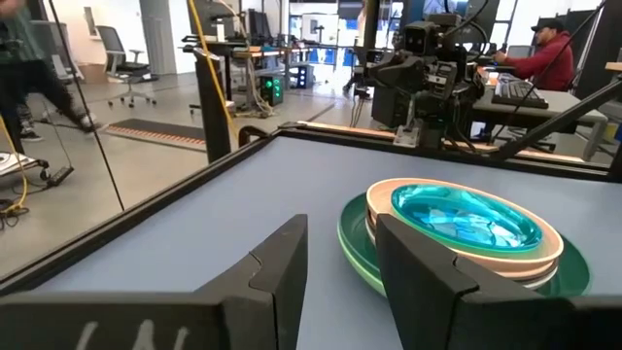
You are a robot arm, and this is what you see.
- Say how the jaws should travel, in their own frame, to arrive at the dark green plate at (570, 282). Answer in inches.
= right 9.0, down 5.3, forward 5.6
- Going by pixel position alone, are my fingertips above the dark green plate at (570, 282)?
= yes
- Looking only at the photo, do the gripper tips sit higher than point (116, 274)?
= yes
